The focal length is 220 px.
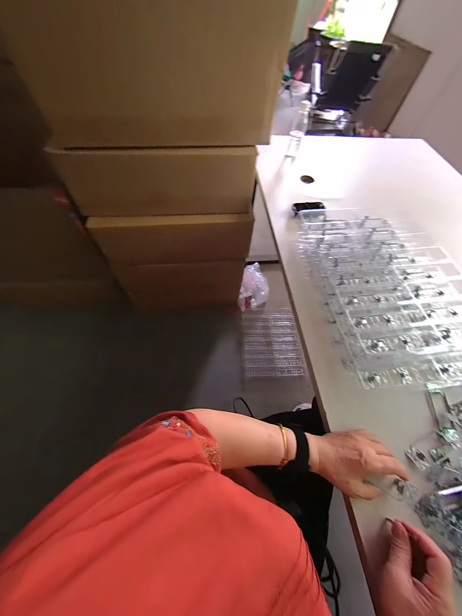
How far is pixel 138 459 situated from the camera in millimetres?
223

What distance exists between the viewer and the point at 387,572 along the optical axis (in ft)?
0.98

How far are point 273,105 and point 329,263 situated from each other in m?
0.47

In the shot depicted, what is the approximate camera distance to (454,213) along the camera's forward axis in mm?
960

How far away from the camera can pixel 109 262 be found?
0.94 metres

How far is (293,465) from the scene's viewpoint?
0.54 metres

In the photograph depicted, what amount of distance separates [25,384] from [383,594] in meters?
1.06

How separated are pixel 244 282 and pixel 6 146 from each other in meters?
1.35

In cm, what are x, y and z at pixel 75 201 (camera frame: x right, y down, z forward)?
(-53.5, -36.7, 74.5)

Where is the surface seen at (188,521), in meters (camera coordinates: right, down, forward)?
(-0.033, 0.165, 0.168)

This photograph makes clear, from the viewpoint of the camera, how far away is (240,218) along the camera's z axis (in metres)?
0.90

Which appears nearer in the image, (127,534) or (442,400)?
(127,534)

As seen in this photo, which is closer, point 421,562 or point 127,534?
point 127,534

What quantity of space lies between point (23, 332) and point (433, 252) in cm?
132.5

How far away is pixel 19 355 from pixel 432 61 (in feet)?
10.66

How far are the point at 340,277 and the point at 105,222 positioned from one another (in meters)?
0.84

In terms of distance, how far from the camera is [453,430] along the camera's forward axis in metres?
0.42

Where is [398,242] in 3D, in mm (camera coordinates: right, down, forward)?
(457, -179, 592)

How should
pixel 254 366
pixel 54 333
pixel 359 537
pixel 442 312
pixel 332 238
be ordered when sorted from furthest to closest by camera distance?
pixel 254 366 → pixel 54 333 → pixel 332 238 → pixel 442 312 → pixel 359 537

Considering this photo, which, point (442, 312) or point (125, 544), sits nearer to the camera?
point (125, 544)

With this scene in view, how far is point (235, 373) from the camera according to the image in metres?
1.16

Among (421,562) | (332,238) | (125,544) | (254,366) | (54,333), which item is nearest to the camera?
(125,544)

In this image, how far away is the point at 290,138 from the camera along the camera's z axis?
0.86 m
